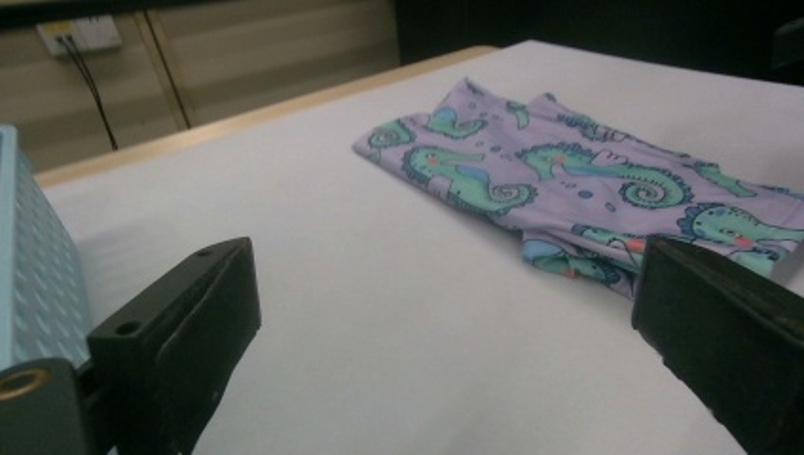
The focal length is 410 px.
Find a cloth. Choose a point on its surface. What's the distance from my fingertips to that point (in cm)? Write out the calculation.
Where the fingertips would meet: at (439, 250), depth ≈ 11.2 cm
Cloth: at (573, 184), depth ≈ 25.9 cm
Ahead = object depth − fingertip depth = 25.9 − 11.2 = 14.7 cm
Right of the fingertips ≈ 9.9 cm
Down from the fingertips ≈ -3.3 cm
Straight-line distance = √(ahead² + right² + down²) = √(14.7² + 9.9² + (-3.3)²) = 18.0 cm
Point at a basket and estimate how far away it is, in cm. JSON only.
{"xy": [46, 325], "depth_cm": 14.6}
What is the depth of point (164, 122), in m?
1.322
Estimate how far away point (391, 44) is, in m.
1.791
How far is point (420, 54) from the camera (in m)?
1.436
